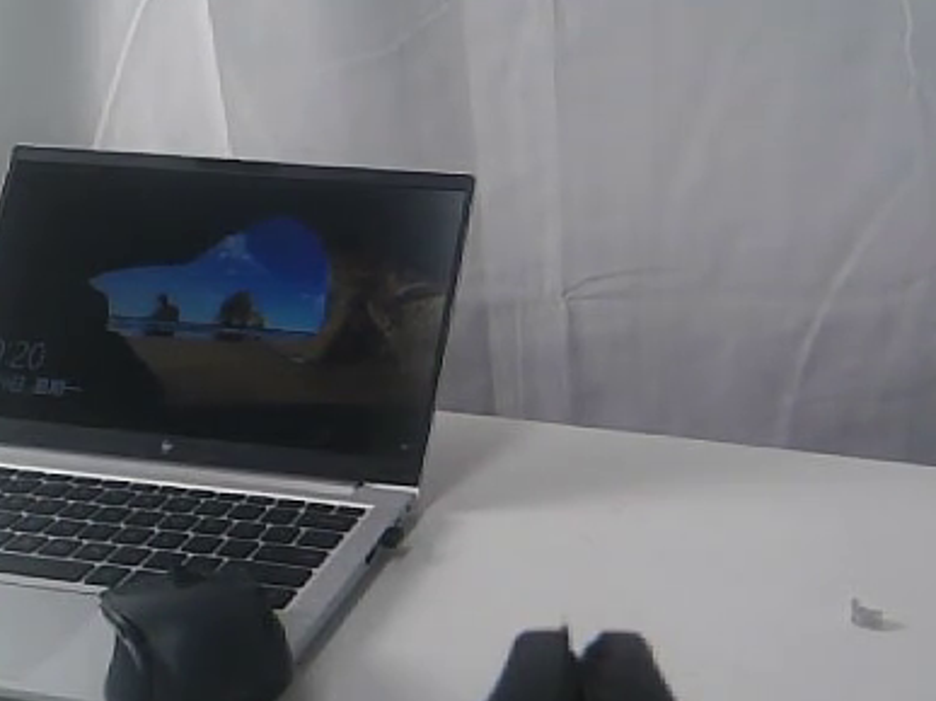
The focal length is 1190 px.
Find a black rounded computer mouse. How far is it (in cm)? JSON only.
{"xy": [194, 646], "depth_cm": 45.7}
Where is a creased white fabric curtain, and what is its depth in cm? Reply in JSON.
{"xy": [886, 138], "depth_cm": 76.3}
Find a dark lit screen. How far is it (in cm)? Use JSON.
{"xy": [156, 450], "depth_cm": 67.9}
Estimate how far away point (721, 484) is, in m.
0.707
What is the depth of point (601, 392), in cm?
86.9
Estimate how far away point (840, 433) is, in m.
0.835
